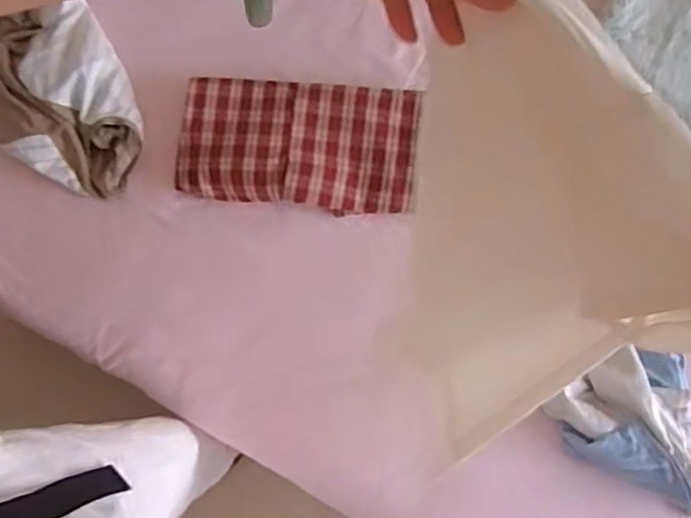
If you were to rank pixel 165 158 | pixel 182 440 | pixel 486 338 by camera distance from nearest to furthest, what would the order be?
pixel 486 338
pixel 182 440
pixel 165 158

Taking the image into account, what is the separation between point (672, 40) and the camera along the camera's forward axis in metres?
0.901

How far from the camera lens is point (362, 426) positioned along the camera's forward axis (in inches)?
32.98

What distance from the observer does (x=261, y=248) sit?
89.3 centimetres

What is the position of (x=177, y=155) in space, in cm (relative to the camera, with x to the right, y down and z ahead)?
(-23.4, -14.5, 91.8)

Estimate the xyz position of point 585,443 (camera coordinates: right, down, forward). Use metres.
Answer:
(0.287, 0.221, 0.786)

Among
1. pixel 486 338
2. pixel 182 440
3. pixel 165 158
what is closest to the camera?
pixel 486 338

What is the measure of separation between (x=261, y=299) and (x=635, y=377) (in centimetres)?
48.3

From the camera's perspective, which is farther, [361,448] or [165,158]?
[165,158]

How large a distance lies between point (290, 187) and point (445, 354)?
34.0 centimetres

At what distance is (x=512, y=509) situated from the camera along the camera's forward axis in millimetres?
795

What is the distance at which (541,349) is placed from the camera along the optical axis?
51.8 cm

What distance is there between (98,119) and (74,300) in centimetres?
25.1

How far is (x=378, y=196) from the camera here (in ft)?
2.904

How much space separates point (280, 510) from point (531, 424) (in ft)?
2.295

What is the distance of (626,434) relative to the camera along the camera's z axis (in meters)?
0.783

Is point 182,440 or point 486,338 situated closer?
point 486,338

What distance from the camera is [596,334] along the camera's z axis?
459mm

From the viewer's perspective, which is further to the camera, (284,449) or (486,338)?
(284,449)

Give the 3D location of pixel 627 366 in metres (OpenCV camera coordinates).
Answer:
(0.347, 0.133, 0.809)

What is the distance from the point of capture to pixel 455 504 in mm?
793

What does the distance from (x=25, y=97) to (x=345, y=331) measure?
1.773 feet

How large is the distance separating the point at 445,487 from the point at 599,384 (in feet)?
0.762
